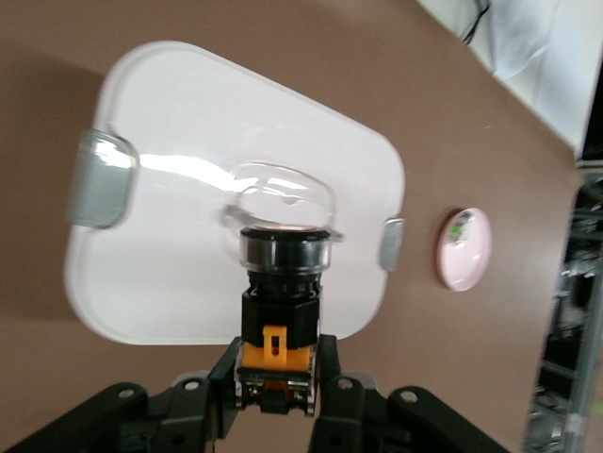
Q1. is pixel (94, 255) further away than 7.2 inches from cam
Return a boolean.
A1. True

Q2. Could you estimate how far pixel (507, 424) is from the camera?
A2. It's about 42.3 inches away.

Q3. Tell me the distance between the camera and pixel (504, 79).
A3. I'd estimate 33.1 inches.

Q4. Pixel (450, 412) is it farther from camera than pixel (486, 75)? Return a boolean.
A4. False

Q5. I'm checking: pixel (44, 262) further than 6 inches from the camera? Return a boolean.
A5. True

Q6. what is distance of pixel (121, 363) to the camera
A6. I'd estimate 16.4 inches.

Q7. How far would I have to move to get from pixel (94, 255) to pixel (486, 75) in a straight line?
A7. 33.0 inches

